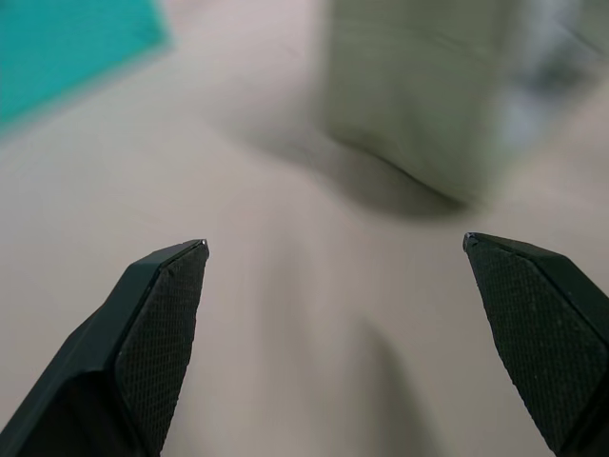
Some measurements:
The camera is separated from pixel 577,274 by 0.070 m.
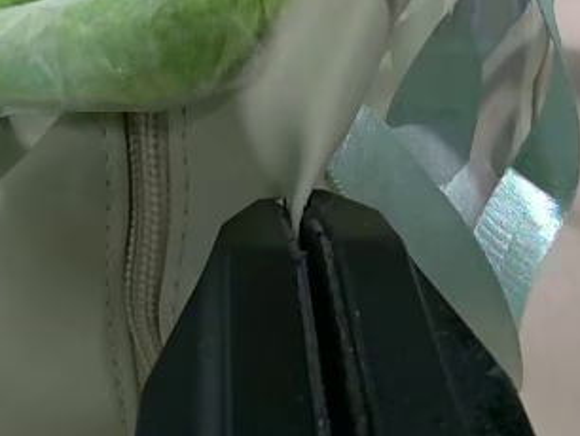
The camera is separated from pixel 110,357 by 0.119 m.
